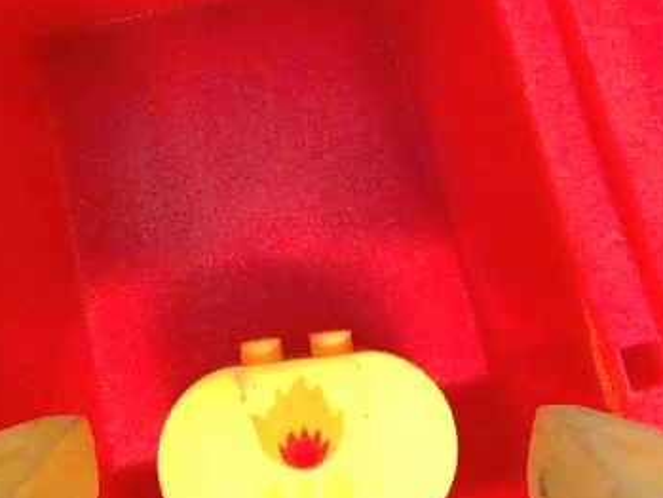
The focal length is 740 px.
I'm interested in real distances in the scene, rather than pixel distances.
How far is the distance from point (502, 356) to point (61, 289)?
106 millimetres

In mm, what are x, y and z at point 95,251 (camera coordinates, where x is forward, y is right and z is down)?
(192, -62, 1)

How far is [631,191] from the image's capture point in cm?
12.2

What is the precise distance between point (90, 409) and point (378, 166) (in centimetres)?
9.5

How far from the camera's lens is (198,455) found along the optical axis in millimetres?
158

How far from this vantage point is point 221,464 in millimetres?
158

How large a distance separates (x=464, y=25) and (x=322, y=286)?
0.258ft

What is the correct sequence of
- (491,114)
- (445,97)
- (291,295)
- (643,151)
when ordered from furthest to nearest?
1. (291,295)
2. (445,97)
3. (491,114)
4. (643,151)

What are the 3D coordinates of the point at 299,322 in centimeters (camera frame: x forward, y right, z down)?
(19.3, -0.8, 1.8)

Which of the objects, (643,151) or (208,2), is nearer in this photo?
(643,151)

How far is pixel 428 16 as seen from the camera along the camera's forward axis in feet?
0.535

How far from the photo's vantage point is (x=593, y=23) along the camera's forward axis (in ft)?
0.407

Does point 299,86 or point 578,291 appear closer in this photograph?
point 578,291

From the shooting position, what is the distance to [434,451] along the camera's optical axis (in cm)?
16.1

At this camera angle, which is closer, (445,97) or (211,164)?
(445,97)

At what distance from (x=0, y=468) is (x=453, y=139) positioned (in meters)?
0.122

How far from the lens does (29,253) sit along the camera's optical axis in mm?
161

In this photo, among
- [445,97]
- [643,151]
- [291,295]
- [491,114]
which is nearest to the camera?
[643,151]

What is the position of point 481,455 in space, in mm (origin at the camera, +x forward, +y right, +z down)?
(189, 37, 50)

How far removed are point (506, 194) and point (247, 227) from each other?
7.4 cm

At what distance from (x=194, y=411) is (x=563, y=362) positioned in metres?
0.075

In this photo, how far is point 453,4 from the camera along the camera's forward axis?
146 millimetres

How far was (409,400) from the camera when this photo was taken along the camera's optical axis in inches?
6.35
